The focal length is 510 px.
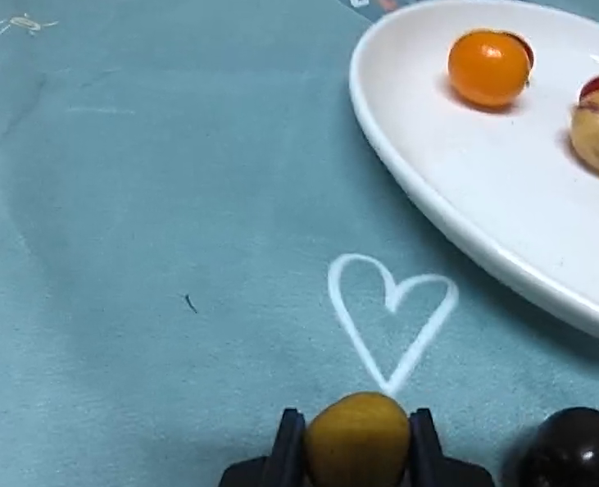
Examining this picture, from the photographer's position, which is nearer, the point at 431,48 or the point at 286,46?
the point at 431,48

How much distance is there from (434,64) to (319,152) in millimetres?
89

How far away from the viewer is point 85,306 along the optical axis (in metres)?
0.155

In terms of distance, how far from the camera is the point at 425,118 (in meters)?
0.217

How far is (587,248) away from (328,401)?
0.117 meters

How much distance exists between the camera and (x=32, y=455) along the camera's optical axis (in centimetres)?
12.1

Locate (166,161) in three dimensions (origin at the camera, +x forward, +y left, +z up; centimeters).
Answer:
(20.1, 5.5, 3.4)

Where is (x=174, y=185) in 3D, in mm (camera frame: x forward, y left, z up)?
(192, 49, 23)

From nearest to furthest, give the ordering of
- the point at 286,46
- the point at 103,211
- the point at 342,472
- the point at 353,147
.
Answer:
the point at 342,472 → the point at 103,211 → the point at 353,147 → the point at 286,46

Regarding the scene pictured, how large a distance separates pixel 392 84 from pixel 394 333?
0.118 m

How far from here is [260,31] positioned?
0.281 metres

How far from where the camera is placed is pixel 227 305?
15.6 centimetres

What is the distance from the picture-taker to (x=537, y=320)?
0.152 metres

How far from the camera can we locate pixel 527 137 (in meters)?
0.217

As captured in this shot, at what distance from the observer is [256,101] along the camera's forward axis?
23.0 centimetres

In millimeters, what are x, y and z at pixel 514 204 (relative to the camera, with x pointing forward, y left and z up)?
(185, -83, 17)

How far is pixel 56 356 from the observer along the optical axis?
0.467 ft

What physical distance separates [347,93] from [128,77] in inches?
4.52

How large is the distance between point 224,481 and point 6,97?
0.821 ft

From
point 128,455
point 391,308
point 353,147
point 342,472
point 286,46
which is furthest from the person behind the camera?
point 286,46

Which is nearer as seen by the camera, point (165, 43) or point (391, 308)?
point (391, 308)

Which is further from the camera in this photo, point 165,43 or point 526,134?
point 165,43

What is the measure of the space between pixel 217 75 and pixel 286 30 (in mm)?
62
